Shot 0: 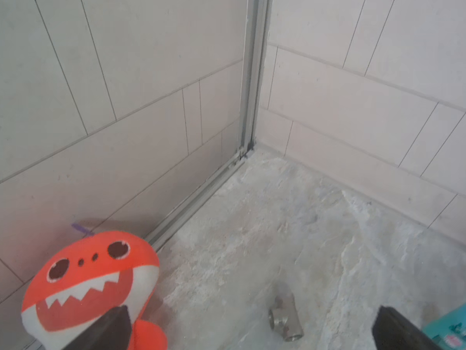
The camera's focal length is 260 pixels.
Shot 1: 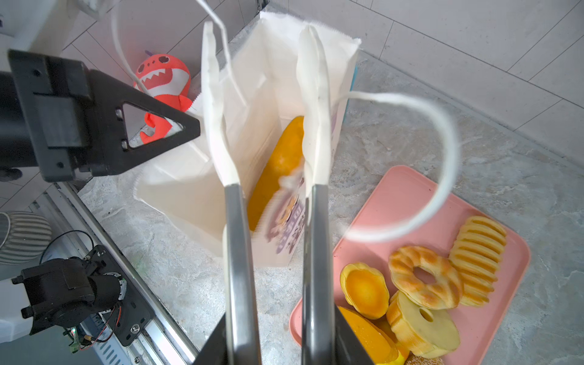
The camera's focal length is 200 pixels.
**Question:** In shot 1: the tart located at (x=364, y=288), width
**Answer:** 69 mm

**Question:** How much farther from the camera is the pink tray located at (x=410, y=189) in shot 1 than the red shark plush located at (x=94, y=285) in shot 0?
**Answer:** 165 mm

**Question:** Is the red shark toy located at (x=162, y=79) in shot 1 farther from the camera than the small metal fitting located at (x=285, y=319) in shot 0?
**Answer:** yep

